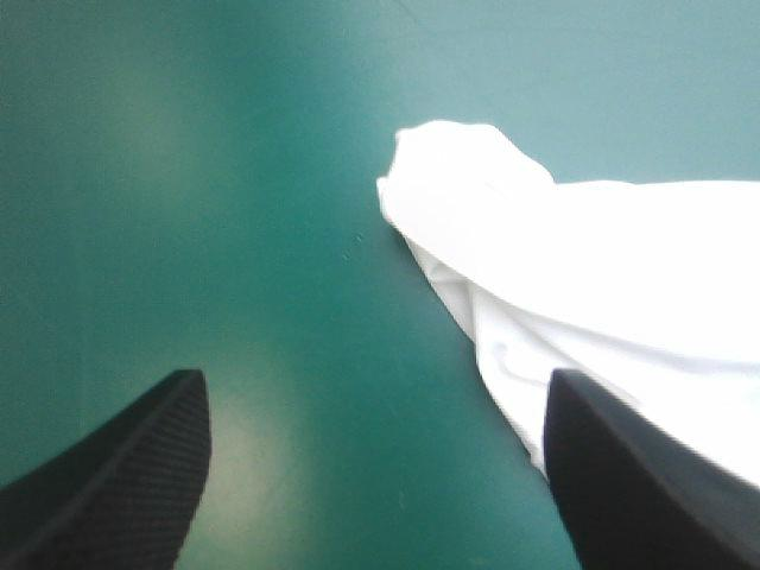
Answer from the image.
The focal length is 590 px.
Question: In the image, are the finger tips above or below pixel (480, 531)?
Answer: above

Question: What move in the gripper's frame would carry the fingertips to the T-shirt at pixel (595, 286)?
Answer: right: 0.116 m; down: 0.053 m; forward: 0.182 m

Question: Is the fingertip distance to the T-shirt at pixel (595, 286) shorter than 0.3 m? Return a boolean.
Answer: true

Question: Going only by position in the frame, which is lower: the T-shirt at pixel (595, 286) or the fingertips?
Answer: the fingertips

